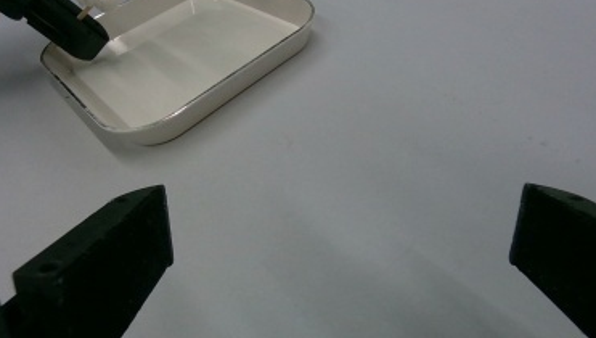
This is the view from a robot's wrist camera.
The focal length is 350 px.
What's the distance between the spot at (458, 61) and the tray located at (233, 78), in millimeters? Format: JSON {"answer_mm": 129}
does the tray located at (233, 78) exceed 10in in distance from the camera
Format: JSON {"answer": false}
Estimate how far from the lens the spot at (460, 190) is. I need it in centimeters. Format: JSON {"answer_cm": 14.6}
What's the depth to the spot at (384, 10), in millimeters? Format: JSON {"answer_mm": 244}
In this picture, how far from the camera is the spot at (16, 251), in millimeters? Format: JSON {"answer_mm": 161}
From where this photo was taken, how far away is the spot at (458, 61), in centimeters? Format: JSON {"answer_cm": 19.8}
